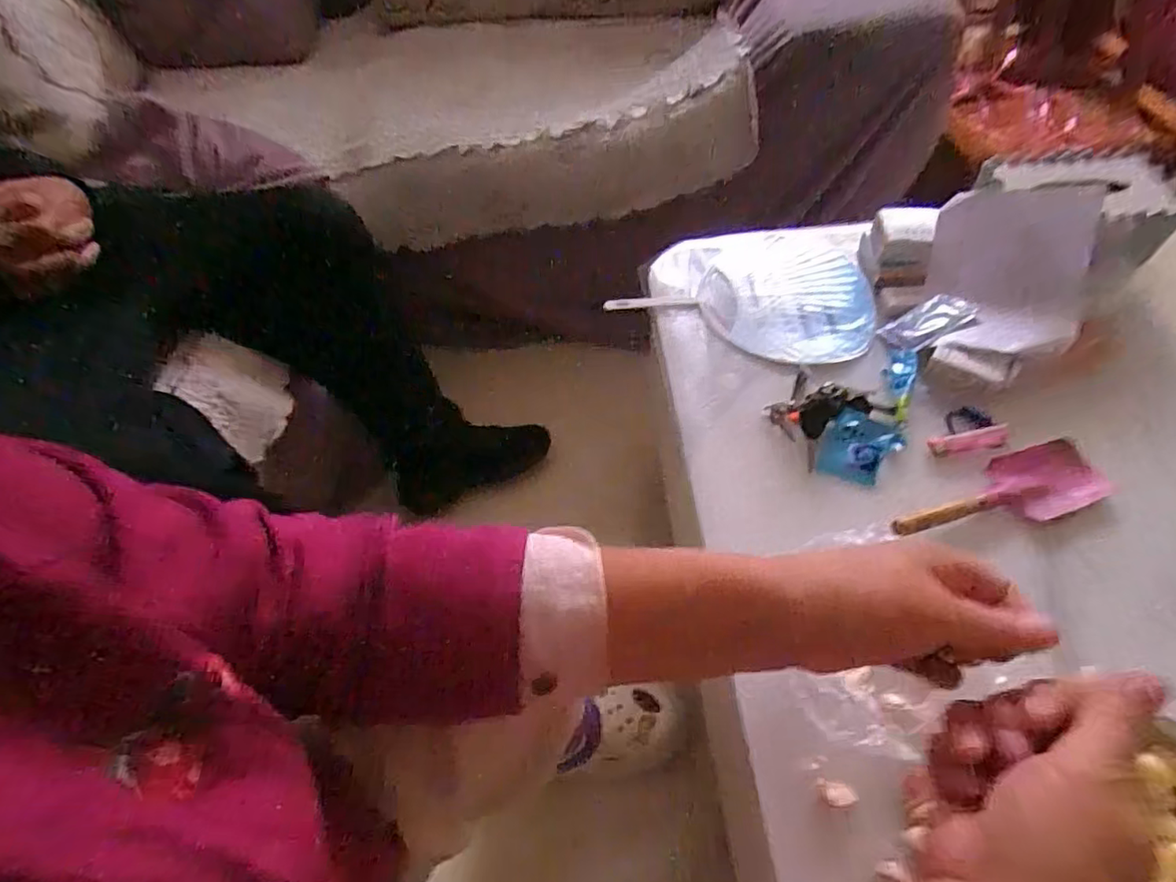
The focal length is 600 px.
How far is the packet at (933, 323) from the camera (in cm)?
66.3
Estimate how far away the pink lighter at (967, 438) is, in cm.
58.6
